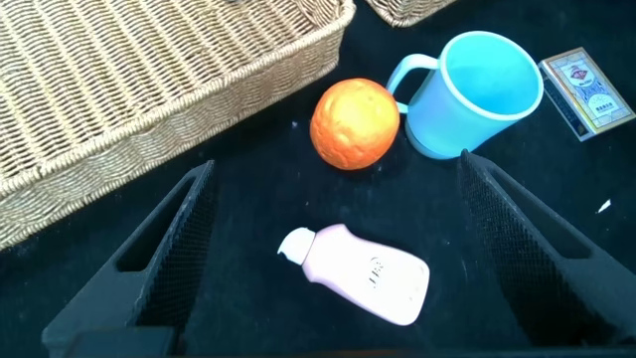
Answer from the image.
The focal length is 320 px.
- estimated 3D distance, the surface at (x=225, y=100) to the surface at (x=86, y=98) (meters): 0.13
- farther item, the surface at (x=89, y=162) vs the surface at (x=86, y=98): surface at (x=86, y=98)
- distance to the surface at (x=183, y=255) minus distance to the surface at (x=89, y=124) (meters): -0.19
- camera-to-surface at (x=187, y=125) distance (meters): 0.26
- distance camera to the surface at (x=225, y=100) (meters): 0.26
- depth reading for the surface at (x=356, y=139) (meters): 0.24
